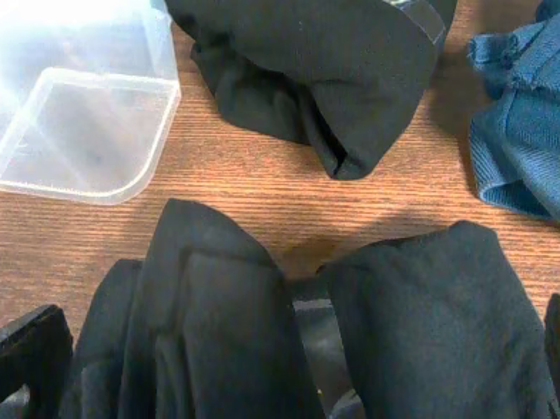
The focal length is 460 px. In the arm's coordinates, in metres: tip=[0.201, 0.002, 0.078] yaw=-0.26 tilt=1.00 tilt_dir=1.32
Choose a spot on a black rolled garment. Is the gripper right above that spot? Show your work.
Black rolled garment: pixel (307, 319)
Going straight down, the gripper lands at: (288, 377)
Offset right in the picture: about 0.007 m
Offset up in the picture: about 0.020 m
Picture right, in the arm's axes = (cos(yaw), sin(yaw)) = (cos(-0.26), sin(-0.26)) = (0.966, -0.257)
Picture up, in the arm's axes = (-sin(yaw), cos(yaw)) = (0.257, 0.966)
Move = offset right * picture right + offset up * picture up = 0.007 * (0.966, -0.257) + 0.020 * (0.257, 0.966) = (0.012, 0.018) m
New position = tip + move = (0.201, 0.002) + (0.012, 0.018) = (0.213, 0.020) m
Length of the move = sqrt(0.012^2 + 0.018^2) = 0.022 m
Lined up (within 0.02 m)? 0.022 >= 0.02, so no
